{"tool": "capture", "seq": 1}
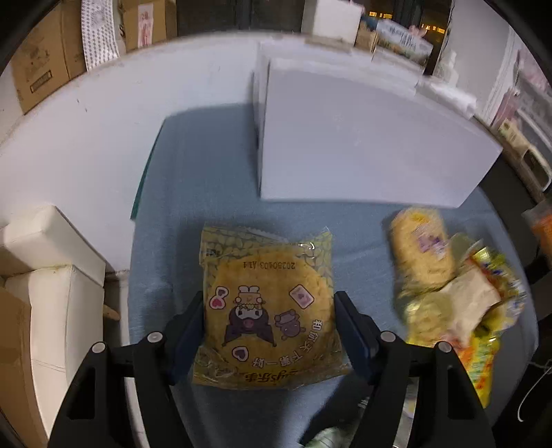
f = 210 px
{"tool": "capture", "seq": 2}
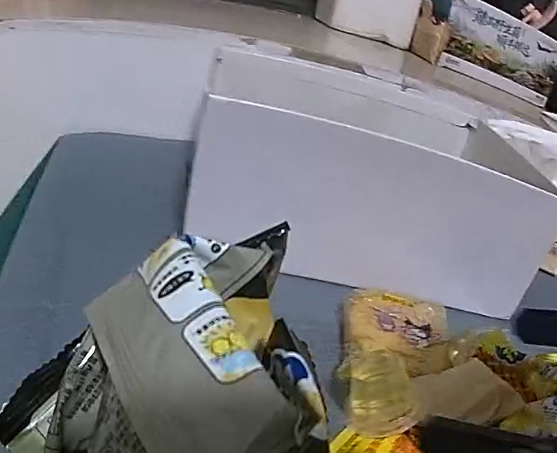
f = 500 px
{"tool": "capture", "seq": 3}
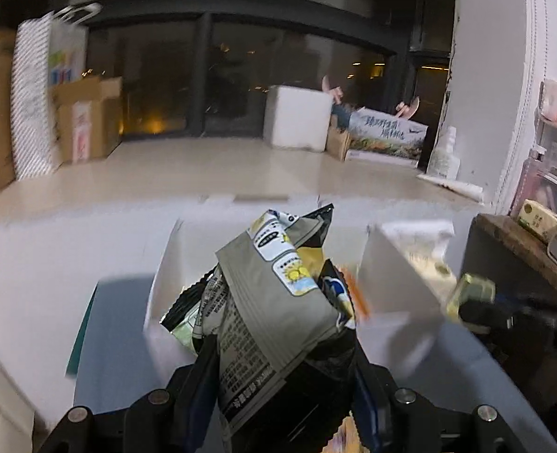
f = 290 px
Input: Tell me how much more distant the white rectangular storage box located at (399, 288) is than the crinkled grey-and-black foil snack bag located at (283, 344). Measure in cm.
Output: 25.7 centimetres.
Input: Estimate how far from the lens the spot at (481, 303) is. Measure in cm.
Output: 15.4 centimetres.
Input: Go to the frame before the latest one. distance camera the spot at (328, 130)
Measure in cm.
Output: 31.5 centimetres.
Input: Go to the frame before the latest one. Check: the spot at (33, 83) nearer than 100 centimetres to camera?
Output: Yes.
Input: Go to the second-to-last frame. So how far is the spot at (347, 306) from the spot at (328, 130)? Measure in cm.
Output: 11.4 centimetres.
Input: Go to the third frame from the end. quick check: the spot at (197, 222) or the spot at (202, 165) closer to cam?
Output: The spot at (197, 222).
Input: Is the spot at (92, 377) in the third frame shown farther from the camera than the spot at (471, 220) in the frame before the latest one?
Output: No.
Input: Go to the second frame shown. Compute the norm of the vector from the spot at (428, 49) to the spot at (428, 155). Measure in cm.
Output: 63.9 centimetres.
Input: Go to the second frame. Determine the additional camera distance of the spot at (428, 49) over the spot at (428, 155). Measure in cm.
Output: 54.3 centimetres.
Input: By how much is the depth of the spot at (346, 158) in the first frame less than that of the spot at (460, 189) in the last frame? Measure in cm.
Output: 54.3 centimetres.
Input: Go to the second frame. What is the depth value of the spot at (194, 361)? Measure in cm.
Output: 8.9 centimetres.
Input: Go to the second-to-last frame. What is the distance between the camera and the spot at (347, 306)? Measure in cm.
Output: 32.7 centimetres.
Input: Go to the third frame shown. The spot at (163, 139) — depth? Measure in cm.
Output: 82.1 centimetres.
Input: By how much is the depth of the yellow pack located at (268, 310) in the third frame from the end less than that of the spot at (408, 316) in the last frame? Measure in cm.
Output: 13.0 centimetres.
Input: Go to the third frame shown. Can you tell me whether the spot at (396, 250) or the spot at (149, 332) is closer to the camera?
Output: The spot at (149, 332).
